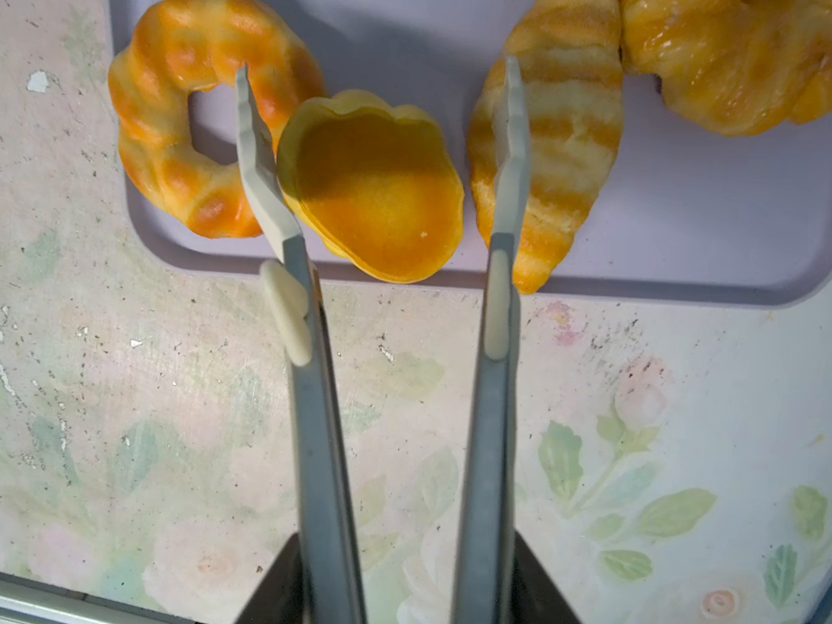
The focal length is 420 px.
The tray at column 723, row 219 would end up on which side, left or right, if the picture were turned through 360°?
right
Which side of the image has the tray at column 723, row 219 in it, right or left?
right
